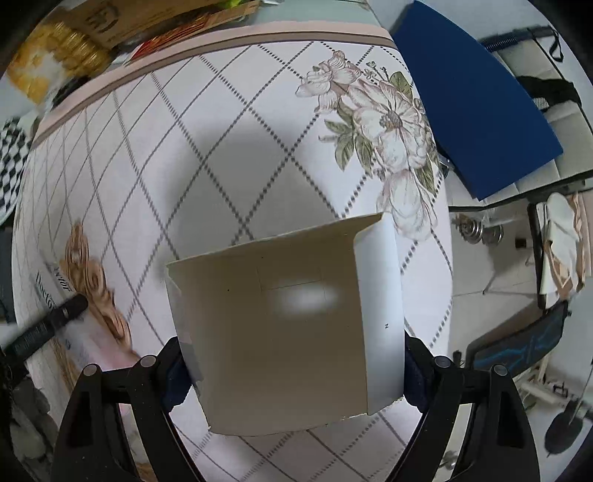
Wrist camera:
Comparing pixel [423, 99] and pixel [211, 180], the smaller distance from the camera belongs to pixel [211, 180].
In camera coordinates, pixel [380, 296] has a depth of 0.072 m.
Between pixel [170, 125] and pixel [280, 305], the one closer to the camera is pixel [280, 305].
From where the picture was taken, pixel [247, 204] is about 0.160 m away.
